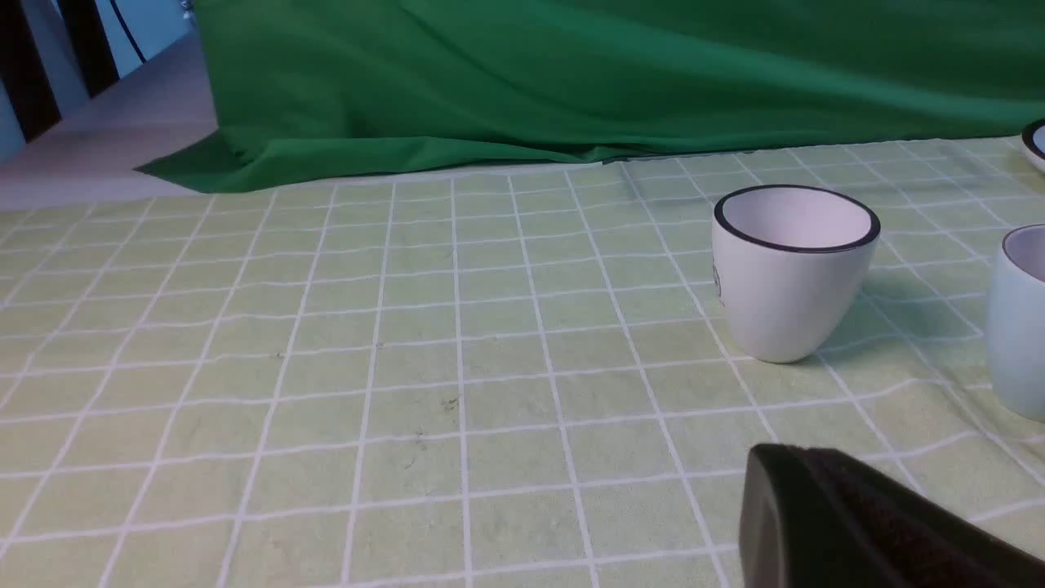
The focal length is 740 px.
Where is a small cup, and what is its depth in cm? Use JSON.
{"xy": [1021, 319], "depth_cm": 31.6}
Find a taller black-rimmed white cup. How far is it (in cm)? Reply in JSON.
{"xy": [792, 270], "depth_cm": 33.5}
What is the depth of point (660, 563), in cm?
28.2
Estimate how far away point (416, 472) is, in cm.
32.6
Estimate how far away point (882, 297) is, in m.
0.431
